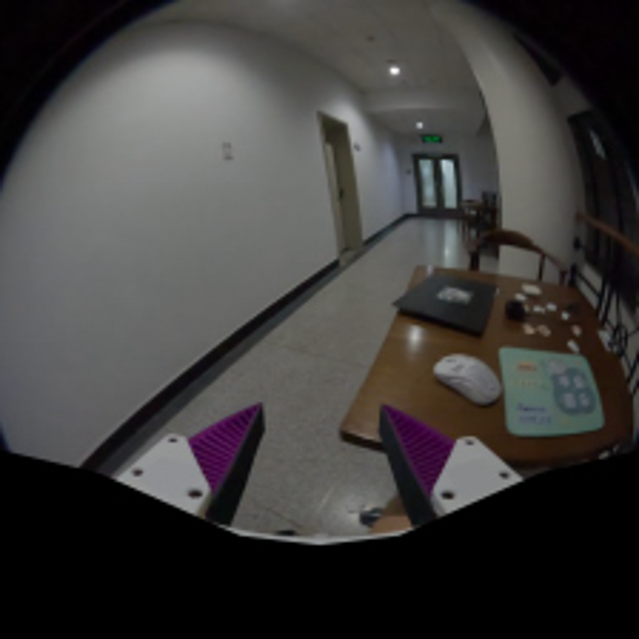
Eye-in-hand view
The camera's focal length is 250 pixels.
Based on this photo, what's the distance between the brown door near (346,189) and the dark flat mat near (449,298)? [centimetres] 355.1 cm
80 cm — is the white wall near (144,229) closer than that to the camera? no
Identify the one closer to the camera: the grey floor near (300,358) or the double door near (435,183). the grey floor
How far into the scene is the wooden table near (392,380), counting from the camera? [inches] 15.2 in
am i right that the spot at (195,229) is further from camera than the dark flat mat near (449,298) yes
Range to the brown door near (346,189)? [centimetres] 353.5 cm
